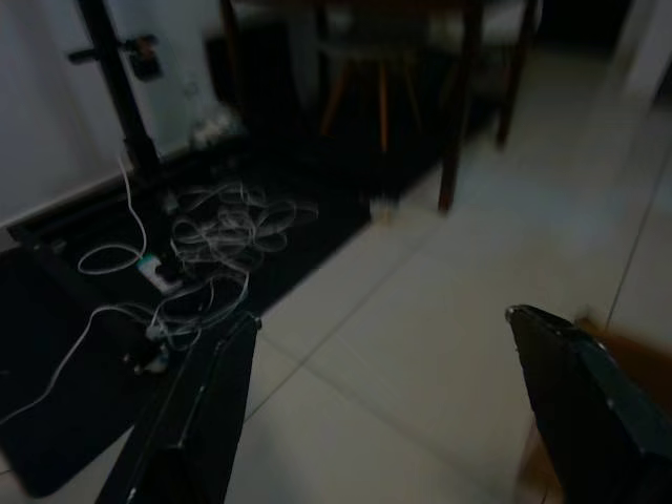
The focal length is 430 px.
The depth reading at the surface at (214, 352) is 3.3 in.
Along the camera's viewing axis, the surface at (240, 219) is 56.2 in out.
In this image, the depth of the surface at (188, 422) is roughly 2.8 in.
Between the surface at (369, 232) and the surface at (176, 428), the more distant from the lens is the surface at (369, 232).
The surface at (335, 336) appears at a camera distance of 42.0 in.
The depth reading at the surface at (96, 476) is 32.6 in.
